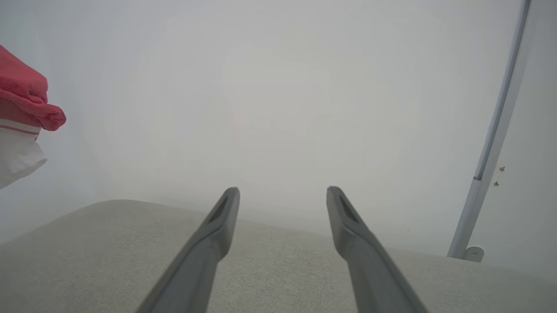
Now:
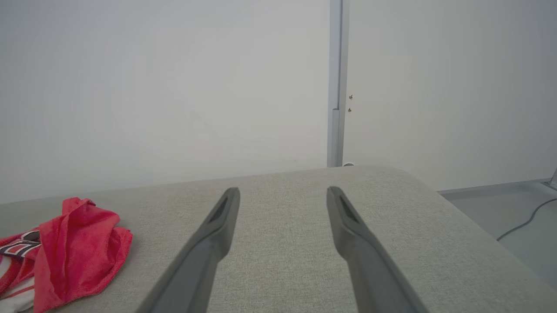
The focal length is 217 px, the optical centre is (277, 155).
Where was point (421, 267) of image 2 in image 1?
out of view
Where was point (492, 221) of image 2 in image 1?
out of view
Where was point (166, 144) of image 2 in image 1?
[270, 180]
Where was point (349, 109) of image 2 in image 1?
[495, 183]
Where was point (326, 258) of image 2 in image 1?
out of view
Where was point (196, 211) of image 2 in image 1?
[303, 291]
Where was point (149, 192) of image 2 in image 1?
[252, 237]
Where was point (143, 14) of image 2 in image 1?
[282, 56]
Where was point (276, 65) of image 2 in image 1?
[414, 122]
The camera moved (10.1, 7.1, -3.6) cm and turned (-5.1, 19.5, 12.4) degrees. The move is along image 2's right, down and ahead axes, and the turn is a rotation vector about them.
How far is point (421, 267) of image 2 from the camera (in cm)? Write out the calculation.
In image 1: out of view, so can't triangulate
Depth by eye ~ 24.1 cm
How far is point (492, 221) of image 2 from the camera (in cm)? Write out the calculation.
In image 1: out of view, so can't triangulate
Depth by eye ~ 74.7 cm
